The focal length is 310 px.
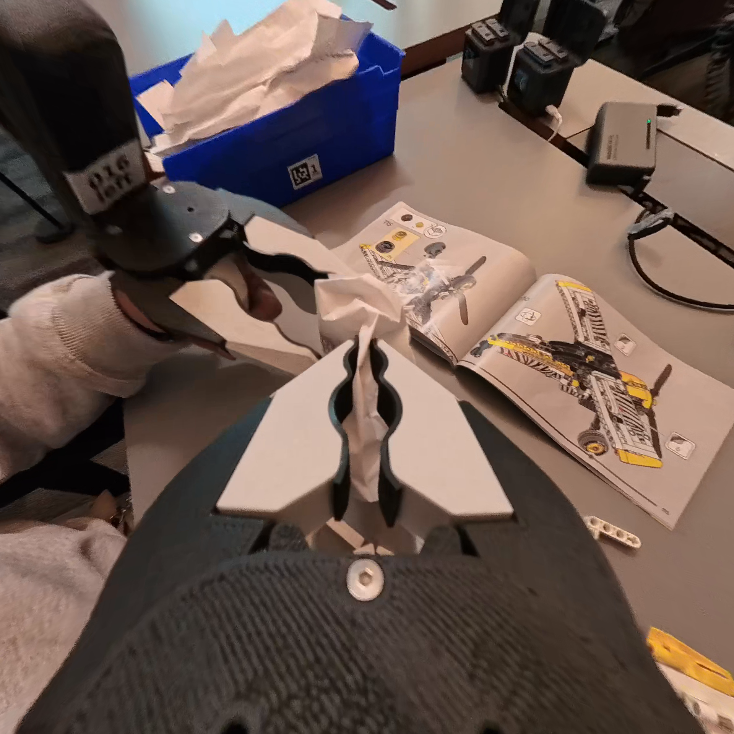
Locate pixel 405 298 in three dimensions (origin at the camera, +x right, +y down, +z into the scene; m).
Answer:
(0.037, -0.067, 0.300)

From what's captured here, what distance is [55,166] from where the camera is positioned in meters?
0.135

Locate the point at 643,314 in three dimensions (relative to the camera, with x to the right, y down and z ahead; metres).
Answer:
(0.251, -0.048, 0.280)

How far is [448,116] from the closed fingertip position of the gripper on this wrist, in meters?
0.472

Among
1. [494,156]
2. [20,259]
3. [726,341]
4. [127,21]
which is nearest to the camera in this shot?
[726,341]

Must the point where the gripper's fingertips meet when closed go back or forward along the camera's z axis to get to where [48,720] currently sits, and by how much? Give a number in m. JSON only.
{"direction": "back", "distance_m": 0.113}

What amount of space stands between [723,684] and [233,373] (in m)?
0.390

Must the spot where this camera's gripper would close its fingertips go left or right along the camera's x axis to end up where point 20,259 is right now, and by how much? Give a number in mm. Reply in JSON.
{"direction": "left", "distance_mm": 1751}

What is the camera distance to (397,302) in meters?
0.150

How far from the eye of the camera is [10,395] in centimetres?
23.9

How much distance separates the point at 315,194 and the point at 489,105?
29.1cm

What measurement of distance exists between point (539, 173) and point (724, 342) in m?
0.260

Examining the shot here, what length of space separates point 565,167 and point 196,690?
511mm

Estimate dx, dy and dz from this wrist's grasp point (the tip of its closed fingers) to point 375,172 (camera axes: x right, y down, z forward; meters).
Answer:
(0.012, -0.245, 0.260)

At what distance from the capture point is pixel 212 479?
0.229ft

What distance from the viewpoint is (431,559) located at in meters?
0.052

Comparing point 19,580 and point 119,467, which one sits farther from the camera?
point 119,467

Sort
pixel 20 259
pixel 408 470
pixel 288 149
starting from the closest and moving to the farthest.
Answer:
pixel 408 470 → pixel 288 149 → pixel 20 259

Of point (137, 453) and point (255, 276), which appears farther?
point (137, 453)

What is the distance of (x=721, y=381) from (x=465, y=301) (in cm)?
21.0

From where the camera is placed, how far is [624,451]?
23.2 cm

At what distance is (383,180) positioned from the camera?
403 mm

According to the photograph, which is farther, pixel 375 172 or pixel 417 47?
pixel 417 47

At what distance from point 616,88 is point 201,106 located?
0.542 metres

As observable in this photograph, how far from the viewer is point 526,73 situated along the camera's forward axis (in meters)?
0.401

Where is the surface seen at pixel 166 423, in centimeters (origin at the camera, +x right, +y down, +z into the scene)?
(-18.8, 5.3, 28.9)

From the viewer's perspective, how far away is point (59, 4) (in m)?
0.104
